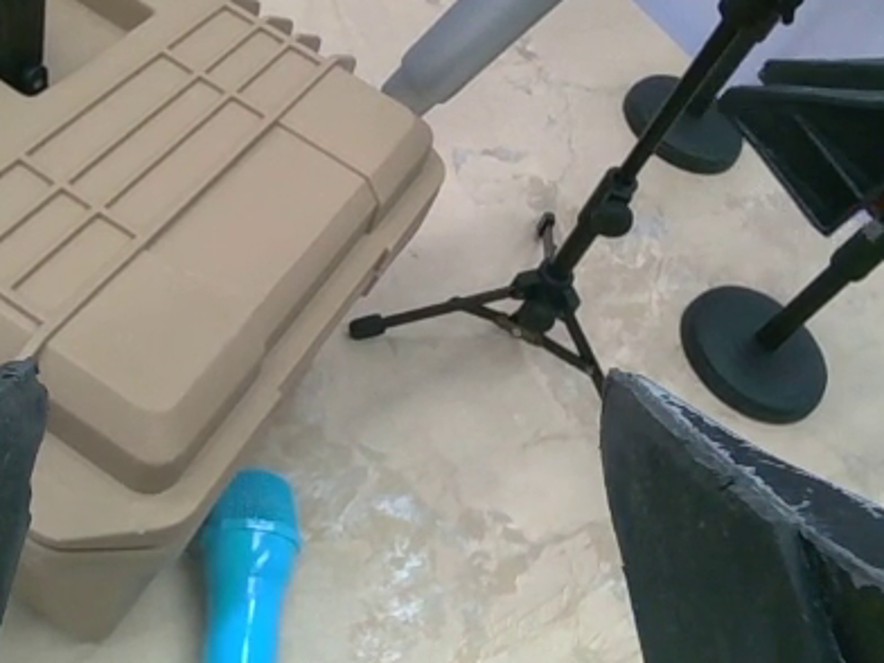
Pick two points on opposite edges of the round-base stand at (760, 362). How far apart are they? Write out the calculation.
True size ≈ 10.5 cm
Endpoints: (697, 299), (809, 411)
Apparent size = √((809 - 697)² + (411 - 299)²) = 158 px
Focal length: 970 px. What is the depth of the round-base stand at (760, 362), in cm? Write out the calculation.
Distance = focal length × true size / apparent size = 970 × 10.5 / 158 = 64.5 cm
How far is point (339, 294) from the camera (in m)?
0.381
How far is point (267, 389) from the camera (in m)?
0.344
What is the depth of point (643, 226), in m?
0.753
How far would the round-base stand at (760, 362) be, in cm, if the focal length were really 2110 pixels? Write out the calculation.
Distance = focal length × true size / apparent size = 2110 × 10.5 / 158 = 140.2 cm
